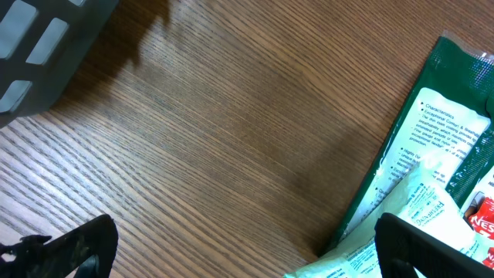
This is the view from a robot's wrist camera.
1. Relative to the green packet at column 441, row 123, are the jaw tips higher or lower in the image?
In the image, the jaw tips appear lower than the green packet at column 441, row 123.
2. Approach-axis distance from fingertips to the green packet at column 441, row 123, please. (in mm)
92mm from the fingertips.
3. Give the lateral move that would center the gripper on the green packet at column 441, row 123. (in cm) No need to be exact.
That's 14cm right.
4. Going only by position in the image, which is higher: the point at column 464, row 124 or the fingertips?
In the image, the point at column 464, row 124 appears higher than the fingertips.
